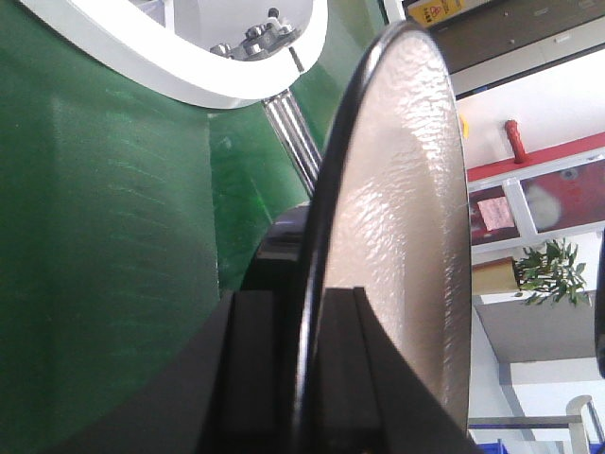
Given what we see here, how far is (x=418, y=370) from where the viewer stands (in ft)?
0.758

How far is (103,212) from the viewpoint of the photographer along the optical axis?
341 millimetres

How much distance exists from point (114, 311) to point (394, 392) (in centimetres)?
29.3

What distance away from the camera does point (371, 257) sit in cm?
19.3

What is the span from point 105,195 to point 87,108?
0.068m

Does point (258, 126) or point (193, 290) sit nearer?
point (193, 290)

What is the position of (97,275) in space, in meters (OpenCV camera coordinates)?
(-0.135, 0.048, 0.324)

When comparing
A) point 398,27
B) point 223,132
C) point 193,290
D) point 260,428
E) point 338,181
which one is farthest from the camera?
point 223,132

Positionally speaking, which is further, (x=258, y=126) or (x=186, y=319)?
(x=258, y=126)

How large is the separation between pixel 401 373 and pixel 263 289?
0.116ft

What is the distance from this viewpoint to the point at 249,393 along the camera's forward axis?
0.080 meters

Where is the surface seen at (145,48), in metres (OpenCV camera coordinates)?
(-0.116, -0.124, 0.369)

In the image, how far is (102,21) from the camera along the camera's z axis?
0.326 metres

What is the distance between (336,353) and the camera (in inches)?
3.36

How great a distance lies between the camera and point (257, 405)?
7.8cm

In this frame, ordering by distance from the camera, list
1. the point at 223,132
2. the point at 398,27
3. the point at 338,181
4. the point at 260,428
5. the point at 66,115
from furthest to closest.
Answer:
the point at 223,132, the point at 66,115, the point at 398,27, the point at 338,181, the point at 260,428

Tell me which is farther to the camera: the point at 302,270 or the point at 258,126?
the point at 258,126

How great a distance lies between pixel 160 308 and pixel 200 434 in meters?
0.320

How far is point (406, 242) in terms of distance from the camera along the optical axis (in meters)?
0.219

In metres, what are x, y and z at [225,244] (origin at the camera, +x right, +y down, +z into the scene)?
(-0.066, 0.038, 0.461)

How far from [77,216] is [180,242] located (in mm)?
101

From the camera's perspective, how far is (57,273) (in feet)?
0.982

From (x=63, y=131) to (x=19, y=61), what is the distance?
5.2cm
